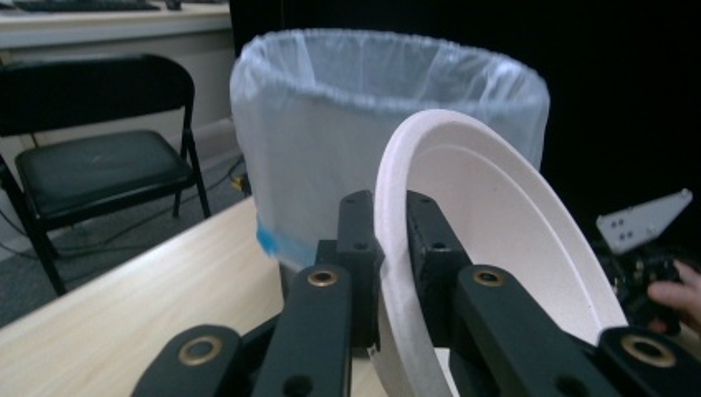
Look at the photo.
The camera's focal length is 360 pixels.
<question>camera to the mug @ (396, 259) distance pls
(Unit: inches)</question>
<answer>I'd need a view that shows the mug, and this one doesn't.</answer>
<question>distance from camera to pixel (629, 293) in inches?</question>
<answer>14.5 inches</answer>
<question>The bowl @ (488, 240) is it farther from camera than pixel (645, 189)?</question>
<answer>No</answer>
<question>Depth to the bin @ (364, 131), please. (Unit: inches)</question>
<answer>8.3 inches</answer>
